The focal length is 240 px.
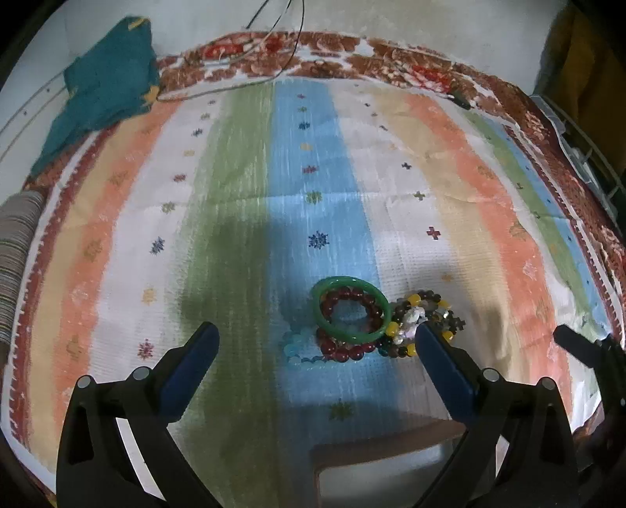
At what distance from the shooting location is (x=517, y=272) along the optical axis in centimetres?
26.6

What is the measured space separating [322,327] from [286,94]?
475mm

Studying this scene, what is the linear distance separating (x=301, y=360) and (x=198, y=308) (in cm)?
11.1

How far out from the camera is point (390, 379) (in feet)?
0.652

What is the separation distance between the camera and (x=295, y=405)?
180 mm

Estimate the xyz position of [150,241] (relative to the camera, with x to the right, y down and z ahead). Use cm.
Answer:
(-20.2, -2.0, 23.9)

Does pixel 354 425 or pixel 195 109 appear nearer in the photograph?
pixel 354 425

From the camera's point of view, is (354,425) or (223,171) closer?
(354,425)

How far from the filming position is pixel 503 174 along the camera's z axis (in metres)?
0.385

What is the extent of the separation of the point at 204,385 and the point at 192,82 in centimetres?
70.7

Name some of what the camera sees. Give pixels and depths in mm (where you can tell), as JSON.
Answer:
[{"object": "striped bedspread", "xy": [450, 218], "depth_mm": 291}, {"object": "pale blue bead strand", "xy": [298, 350]}, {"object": "green bangle", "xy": [351, 311]}, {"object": "teal cloth", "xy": [105, 90]}, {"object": "dark red bead bracelet", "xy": [343, 347]}]

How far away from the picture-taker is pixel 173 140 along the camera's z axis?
0.335m

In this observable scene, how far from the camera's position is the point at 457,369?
71 mm

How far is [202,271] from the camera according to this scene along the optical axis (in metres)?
0.230

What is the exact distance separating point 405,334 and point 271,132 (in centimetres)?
35.3

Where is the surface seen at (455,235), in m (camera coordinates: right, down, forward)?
(0.182, -0.029, 0.279)

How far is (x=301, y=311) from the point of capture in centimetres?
22.4

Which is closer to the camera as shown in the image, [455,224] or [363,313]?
[363,313]
